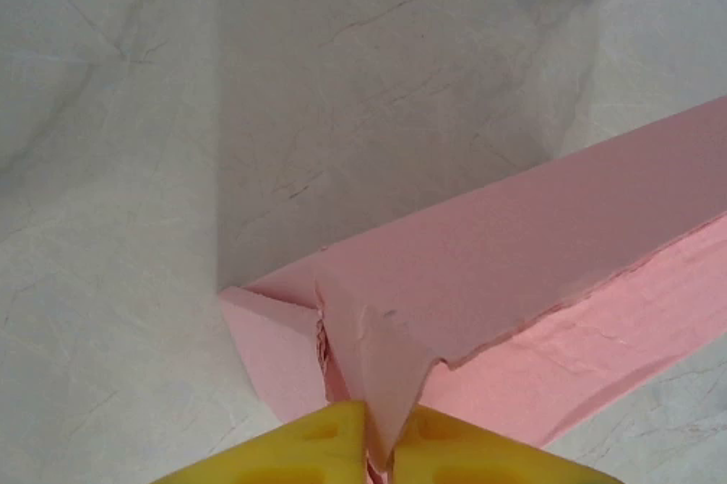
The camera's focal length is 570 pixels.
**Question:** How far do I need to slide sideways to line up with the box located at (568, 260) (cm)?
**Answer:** Looks like 3 cm right.

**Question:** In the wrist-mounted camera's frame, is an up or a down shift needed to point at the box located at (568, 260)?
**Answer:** Go up.

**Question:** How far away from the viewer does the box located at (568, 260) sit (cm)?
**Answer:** 10 cm or so.

